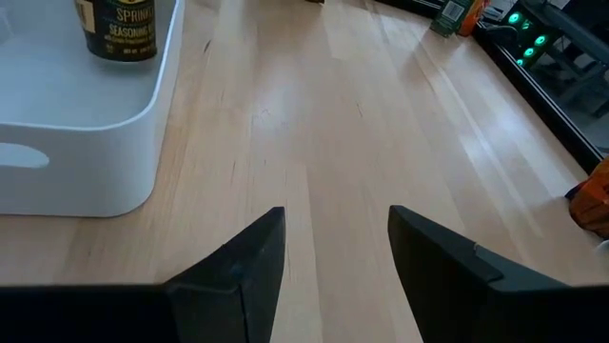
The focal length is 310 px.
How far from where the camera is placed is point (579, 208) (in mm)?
318

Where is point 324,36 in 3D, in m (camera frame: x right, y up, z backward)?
(0.030, 0.180, -0.416)

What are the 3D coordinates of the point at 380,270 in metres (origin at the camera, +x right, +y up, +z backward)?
(0.054, -0.069, -0.214)

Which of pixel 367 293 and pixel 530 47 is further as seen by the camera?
pixel 530 47

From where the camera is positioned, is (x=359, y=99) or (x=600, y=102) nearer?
(x=359, y=99)

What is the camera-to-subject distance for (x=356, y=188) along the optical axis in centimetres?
25.7

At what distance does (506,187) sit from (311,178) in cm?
21.9

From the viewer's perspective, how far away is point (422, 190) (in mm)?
279

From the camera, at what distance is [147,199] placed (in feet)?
0.643

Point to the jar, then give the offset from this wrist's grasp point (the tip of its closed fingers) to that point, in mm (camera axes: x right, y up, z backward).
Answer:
(121, 23), offset (-139, 123, -109)

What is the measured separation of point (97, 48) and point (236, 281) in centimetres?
24.8

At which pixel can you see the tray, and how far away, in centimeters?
(86, 143), 13.4 centimeters

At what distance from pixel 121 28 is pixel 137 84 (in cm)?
4.5

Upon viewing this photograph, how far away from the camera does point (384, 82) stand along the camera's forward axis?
386 millimetres

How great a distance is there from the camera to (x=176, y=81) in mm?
273

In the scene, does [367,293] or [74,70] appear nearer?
[367,293]

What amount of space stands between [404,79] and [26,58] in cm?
38.8

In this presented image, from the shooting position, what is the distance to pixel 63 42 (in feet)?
0.844

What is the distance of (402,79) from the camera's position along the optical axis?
404 millimetres
